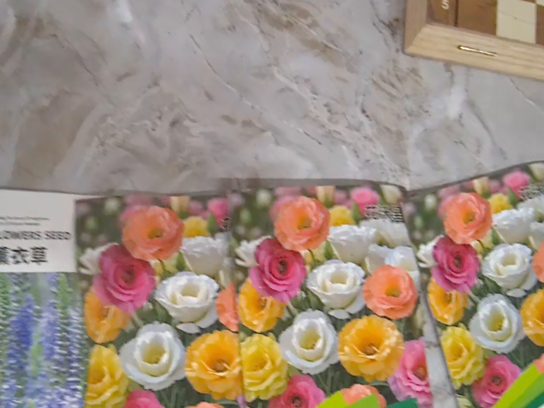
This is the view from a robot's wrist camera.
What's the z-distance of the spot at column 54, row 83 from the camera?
28.6 centimetres

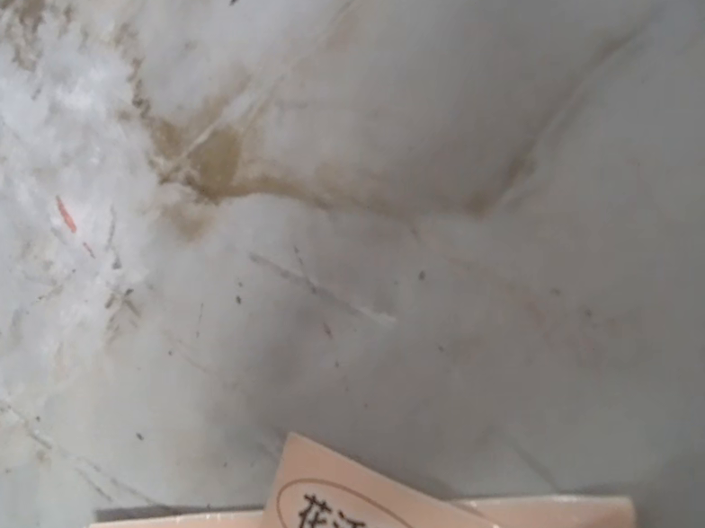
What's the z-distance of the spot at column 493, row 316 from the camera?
9.6 centimetres

